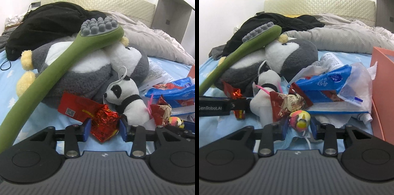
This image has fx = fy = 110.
the long green massage brush near (48, 72) depth (from camera) (mm)	146
the big grey-and-white plush near (82, 72) depth (mm)	179
the red foil wrapper near (102, 120) depth value (mm)	152
closer: point (139, 152) or the small panda plush near (128, 102)	point (139, 152)
